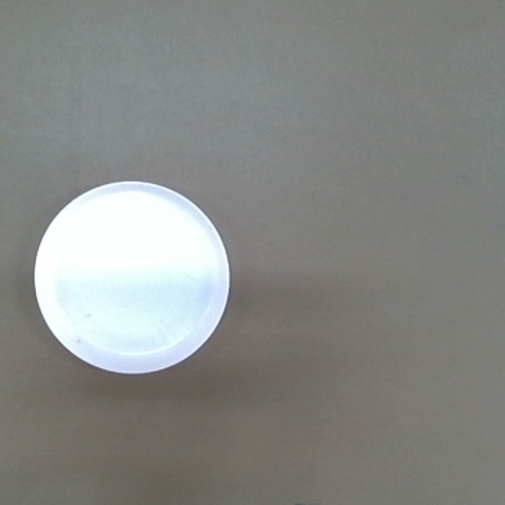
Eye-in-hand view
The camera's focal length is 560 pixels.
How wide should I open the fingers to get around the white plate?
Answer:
18.4 centimeters
